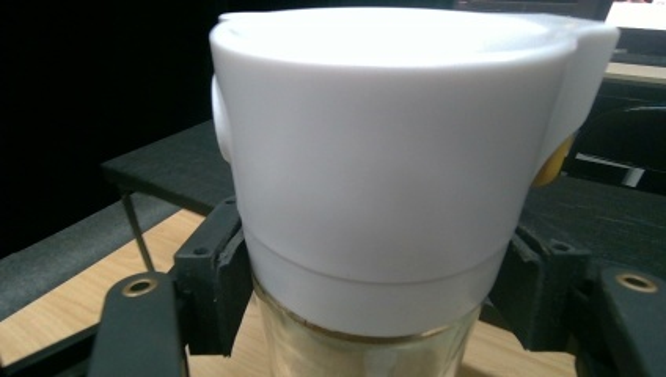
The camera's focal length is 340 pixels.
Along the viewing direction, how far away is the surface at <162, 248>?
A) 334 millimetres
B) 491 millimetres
B) 491 millimetres

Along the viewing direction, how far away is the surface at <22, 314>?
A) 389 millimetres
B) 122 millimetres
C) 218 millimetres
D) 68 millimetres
A) 389 millimetres

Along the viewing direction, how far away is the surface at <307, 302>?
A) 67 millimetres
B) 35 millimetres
A) 67 millimetres

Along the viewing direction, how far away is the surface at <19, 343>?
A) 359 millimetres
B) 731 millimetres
A) 359 millimetres

